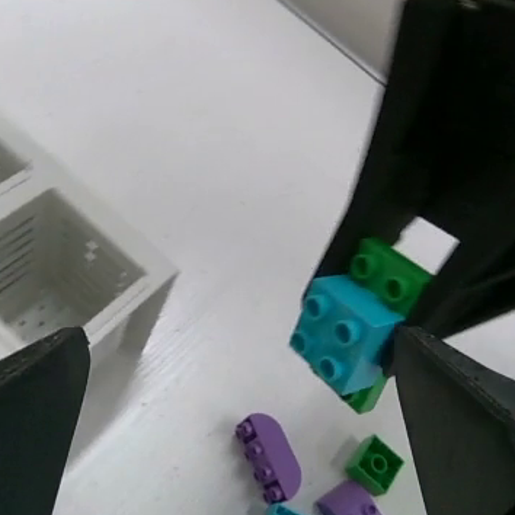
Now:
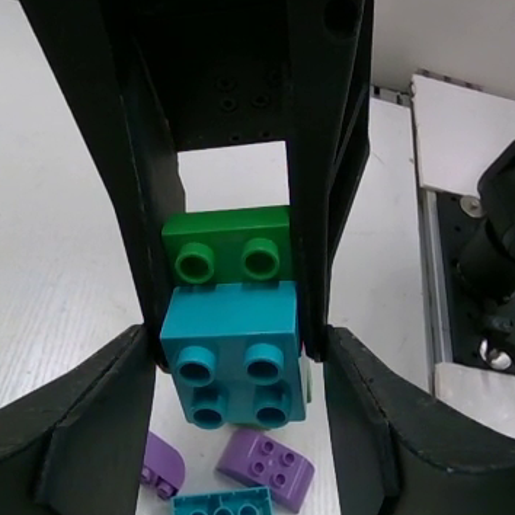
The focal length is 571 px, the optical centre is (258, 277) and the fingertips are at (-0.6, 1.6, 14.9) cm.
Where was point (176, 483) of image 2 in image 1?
[288, 493]
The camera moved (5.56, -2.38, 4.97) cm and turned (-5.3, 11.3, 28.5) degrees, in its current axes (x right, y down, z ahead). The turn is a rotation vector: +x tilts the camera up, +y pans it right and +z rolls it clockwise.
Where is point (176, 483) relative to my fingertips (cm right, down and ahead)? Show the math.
Same point in image 1: (288, 493)
Lens distortion: small
Corrected for the turn = (288, 493) rotated by (5.3, -11.3, -28.5) degrees = (264, 423)
Parallax in x = 264 − 176 = 88 px
Pixels from centre = 264 − 258 = 6 px
Depth = (focal length × move right − pixels from centre × move ahead) / parallax = (571 × 5.56 − 6 × 4.97) / 88 = (3174.76 − 29.82) / 88 = 3144.94 / 88 = 35.7 cm
Right of the camera = (x − centre x) × depth / focal length = (176 − 258) × 35.7 / 571 = -5.1 cm
Down from the camera = (y − centre y) × depth / focal length = (483 − 277) × 35.7 / 571 = 12.9 cm
Offset = (right, down, depth) − fingertips = (-5.1, 12.9, 35.7) − (-0.6, 1.6, 14.9) = (-4.5, 11.3, 20.8) cm
Between the fingers? no
